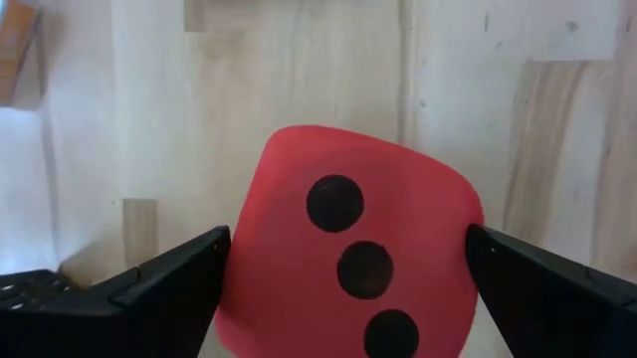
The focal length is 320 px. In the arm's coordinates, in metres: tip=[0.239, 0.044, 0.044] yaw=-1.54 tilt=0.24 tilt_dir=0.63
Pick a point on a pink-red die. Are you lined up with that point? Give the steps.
Pink-red die: at (348, 283)
Spot straight below the gripper: (351, 238)
Gap right in the picture ≈ 0.001 m
Gap up in the picture ≈ -0.011 m
Picture right, in the arm's axes = (cos(yaw), sin(yaw)) = (cos(-1.54), sin(-1.54)) = (0.031, -1.000)
Picture up, in the arm's axes = (-sin(yaw), cos(yaw)) = (1.000, 0.031)
Move = gap right × picture right + gap up × picture up = 0.001 × (0.031, -1.000) + (-0.011) × (1.000, 0.031) = (-0.011, -0.001) m
New position = tip + move = (0.239, 0.044) + (-0.011, -0.001) = (0.228, 0.043) m
Distance to move = √((-0.011)² + (-0.001)²) = 0.011 m
Lined up (within 0.02 m)? 0.011 < 0.02, so yes
